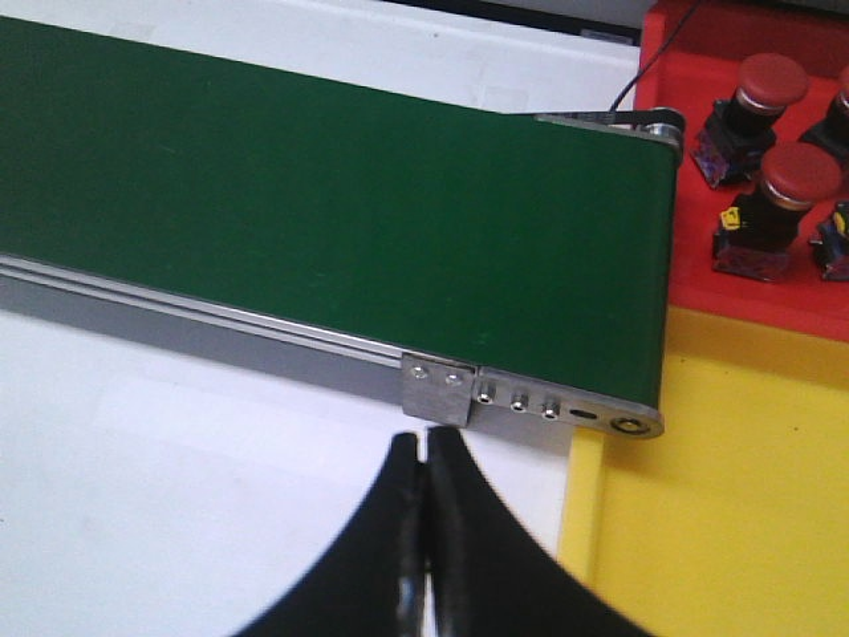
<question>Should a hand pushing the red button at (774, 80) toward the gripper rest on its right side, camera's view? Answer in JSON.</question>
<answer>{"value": "yes"}</answer>
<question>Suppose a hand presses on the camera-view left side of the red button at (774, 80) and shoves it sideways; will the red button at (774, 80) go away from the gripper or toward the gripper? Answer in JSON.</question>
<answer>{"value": "away from the gripper"}</answer>
